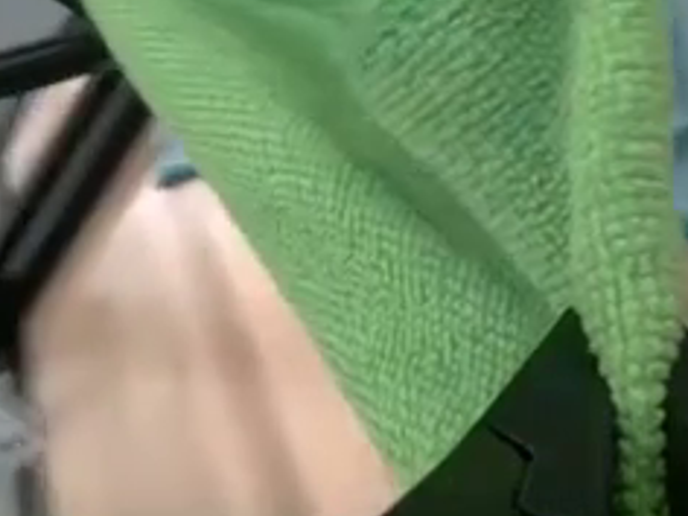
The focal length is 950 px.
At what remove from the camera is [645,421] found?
0.261 feet

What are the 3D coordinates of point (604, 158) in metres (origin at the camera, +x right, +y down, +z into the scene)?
(0.028, -0.010, 0.097)

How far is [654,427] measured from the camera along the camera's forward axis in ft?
0.26

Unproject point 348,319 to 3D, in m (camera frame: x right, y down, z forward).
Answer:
(0.001, 0.009, 0.141)

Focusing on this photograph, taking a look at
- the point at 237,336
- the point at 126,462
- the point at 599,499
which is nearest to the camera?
the point at 599,499

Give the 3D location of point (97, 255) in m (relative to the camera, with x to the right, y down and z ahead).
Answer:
(-0.145, -0.003, 0.607)

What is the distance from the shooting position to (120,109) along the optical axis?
0.60 m

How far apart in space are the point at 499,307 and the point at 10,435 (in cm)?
52.8

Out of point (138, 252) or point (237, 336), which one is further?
point (138, 252)

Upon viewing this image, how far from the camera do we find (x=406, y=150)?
0.429 ft

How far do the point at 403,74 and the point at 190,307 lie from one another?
0.38 metres

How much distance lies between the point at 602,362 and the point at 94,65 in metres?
0.52

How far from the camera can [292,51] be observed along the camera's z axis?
0.15m

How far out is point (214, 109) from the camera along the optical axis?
6.13 inches

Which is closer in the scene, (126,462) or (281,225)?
(281,225)

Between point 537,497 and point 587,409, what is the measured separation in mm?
15

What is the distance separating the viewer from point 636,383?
0.269 ft

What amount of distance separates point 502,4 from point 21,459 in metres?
0.54

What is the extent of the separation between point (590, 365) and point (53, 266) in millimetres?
605

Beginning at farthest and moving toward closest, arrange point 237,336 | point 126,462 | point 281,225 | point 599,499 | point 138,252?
point 138,252 > point 126,462 > point 237,336 > point 281,225 > point 599,499

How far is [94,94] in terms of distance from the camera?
627mm

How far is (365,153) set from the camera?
137 millimetres
